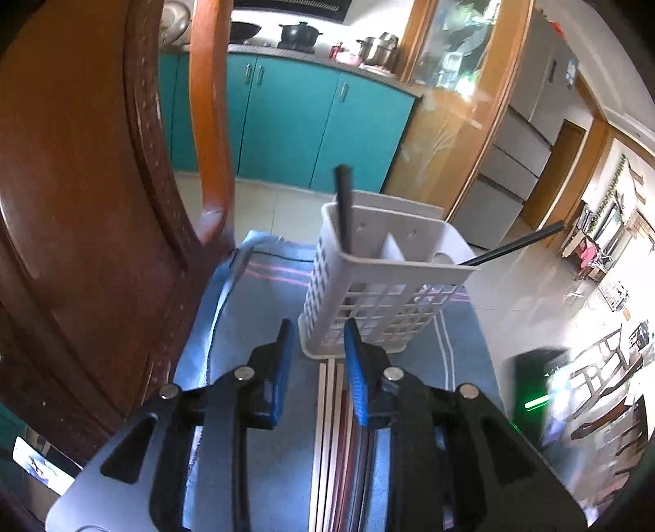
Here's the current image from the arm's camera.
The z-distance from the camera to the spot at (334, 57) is 115 centimeters.
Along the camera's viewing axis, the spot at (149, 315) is 15 centimeters out.
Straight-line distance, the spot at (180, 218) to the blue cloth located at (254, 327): 15 centimeters.
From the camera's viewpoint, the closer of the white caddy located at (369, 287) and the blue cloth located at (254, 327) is the white caddy.
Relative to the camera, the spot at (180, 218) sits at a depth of 17 centimeters.
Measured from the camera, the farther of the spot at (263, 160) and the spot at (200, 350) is the spot at (263, 160).
